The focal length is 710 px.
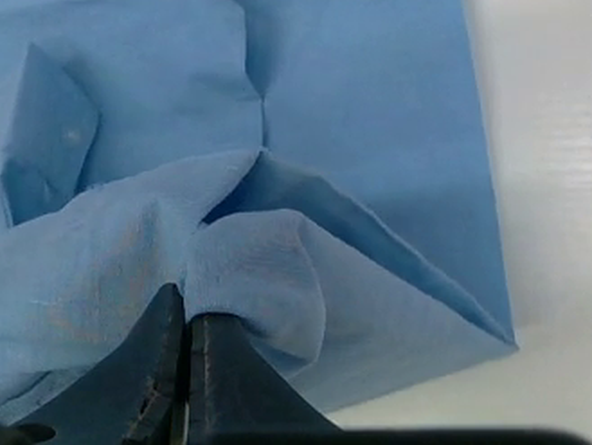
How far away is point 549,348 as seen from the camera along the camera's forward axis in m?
0.285

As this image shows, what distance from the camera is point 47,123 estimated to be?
0.304 metres

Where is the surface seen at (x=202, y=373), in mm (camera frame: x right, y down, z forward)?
(-12, 20, 94)

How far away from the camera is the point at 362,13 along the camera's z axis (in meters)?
0.300

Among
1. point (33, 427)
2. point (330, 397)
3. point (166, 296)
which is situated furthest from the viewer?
point (330, 397)

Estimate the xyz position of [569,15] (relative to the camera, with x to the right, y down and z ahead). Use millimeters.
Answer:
(105, -81, 285)

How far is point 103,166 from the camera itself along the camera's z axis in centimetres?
32.2

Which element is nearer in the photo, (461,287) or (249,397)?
(249,397)

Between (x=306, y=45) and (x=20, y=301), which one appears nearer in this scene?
(x=20, y=301)

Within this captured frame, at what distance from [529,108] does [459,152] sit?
0.031 m

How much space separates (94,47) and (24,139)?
5.8 centimetres

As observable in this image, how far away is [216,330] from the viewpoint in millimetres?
111

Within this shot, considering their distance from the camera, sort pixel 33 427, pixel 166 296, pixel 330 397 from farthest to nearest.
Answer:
pixel 330 397, pixel 166 296, pixel 33 427

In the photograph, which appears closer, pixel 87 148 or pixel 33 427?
pixel 33 427

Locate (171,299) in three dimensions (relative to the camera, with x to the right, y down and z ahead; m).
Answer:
(-0.023, 0.014, 0.128)

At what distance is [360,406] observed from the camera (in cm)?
30.1

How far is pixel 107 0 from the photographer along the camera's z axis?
319mm

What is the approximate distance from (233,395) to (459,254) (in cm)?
21.3

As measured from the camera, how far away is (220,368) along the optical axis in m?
0.095

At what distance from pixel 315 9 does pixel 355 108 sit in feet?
0.154

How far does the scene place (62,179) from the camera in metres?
0.309

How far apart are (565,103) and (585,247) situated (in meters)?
0.056

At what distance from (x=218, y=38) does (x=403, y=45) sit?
0.256 ft
